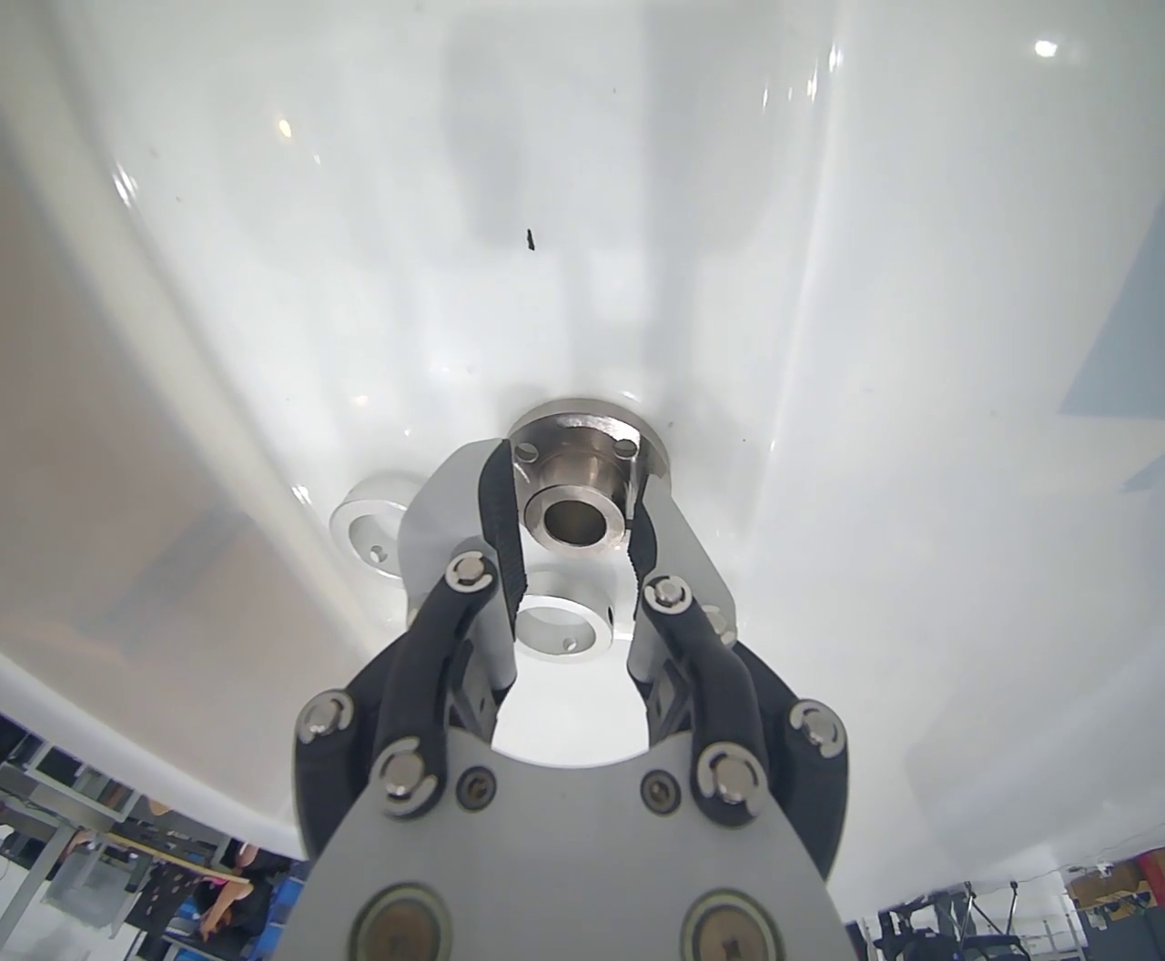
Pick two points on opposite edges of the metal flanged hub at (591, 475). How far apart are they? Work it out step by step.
Actual span ~ 4.7 cm
Endpoints: (581, 400), (602, 551)
Span in pixels = sqrt((602 - 581)**2 + (551 - 400)**2) = 152 px
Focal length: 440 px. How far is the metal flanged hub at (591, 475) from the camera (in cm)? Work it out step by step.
Depth = focal length * actual span / span in pixels = 440 * 4.7 / 152 = 13.6 cm
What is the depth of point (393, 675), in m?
0.071
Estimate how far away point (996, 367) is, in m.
0.107
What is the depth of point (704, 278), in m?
0.105
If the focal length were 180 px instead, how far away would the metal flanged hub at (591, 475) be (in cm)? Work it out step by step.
Depth = focal length * actual span / span in pixels = 180 * 4.7 / 152 = 5.6 cm
